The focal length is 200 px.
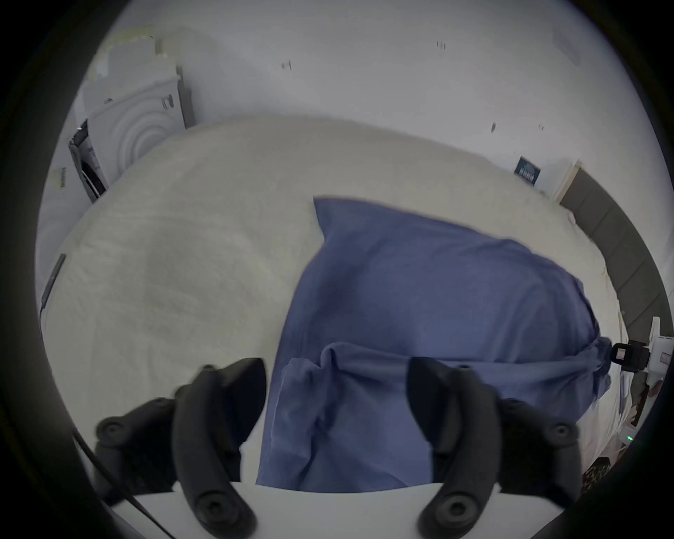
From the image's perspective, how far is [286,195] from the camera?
27.5cm

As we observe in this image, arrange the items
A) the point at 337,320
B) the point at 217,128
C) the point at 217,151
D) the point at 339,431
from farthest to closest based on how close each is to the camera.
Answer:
the point at 217,128 > the point at 217,151 > the point at 337,320 > the point at 339,431

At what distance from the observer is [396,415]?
0.13m

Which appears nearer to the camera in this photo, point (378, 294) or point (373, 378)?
point (373, 378)

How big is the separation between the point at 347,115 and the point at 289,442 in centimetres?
103.8

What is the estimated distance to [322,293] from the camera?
0.19 metres

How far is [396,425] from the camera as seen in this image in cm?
12.4

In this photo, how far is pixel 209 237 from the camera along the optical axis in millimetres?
218

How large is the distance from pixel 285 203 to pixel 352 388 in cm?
24.0

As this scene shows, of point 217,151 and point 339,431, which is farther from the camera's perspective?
point 217,151

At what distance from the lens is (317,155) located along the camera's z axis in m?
0.37

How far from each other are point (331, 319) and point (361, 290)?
43 millimetres

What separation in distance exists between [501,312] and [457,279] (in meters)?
0.08

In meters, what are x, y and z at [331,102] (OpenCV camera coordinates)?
(-0.025, -0.753, 0.684)

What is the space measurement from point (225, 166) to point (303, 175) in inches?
7.17

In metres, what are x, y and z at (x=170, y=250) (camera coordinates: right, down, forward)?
(-0.221, -0.026, 0.202)

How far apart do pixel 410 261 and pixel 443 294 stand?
5.4 centimetres

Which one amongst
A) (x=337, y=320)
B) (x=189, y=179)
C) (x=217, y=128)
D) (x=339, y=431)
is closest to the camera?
(x=339, y=431)

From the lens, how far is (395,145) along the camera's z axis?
0.49 meters

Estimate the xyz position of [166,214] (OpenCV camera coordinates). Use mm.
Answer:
(-286, -93, 242)

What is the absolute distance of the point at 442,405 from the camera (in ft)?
0.20

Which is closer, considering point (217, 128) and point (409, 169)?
point (409, 169)

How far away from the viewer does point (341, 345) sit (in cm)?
15.8
